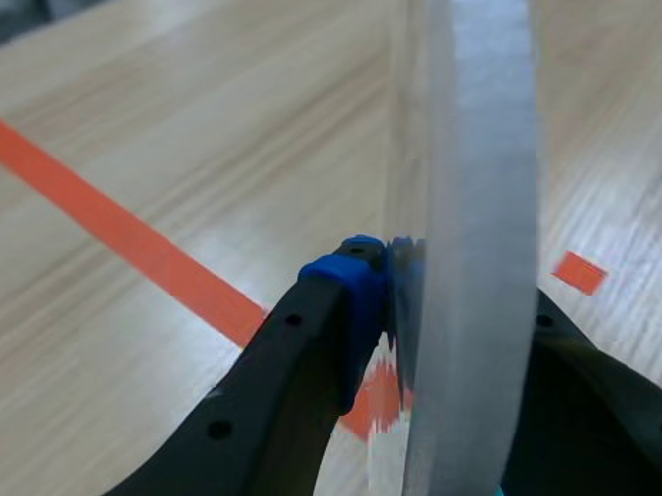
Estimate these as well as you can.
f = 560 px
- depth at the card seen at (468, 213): 52 mm
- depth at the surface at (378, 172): 303 mm
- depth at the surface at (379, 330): 124 mm
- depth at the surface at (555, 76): 364 mm
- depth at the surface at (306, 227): 277 mm
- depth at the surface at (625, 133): 324 mm
